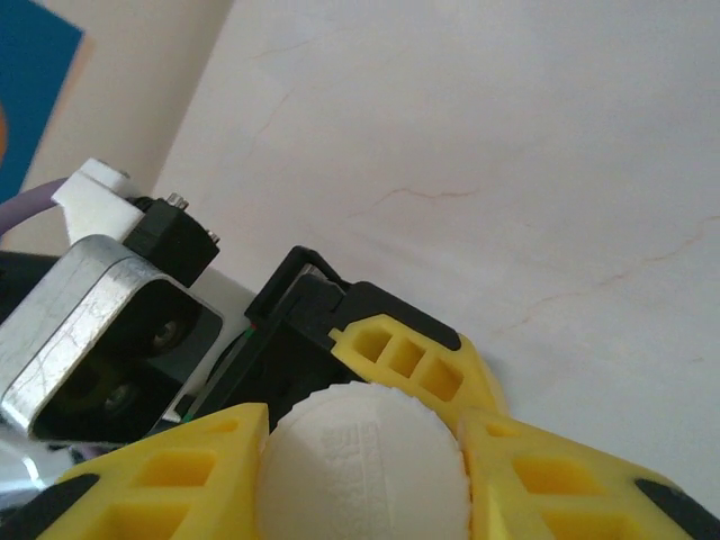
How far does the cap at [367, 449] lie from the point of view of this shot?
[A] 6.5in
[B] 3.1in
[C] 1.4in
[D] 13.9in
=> [B]
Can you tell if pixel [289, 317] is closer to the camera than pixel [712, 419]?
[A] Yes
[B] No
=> [A]
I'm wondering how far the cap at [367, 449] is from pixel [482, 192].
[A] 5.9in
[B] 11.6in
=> [B]
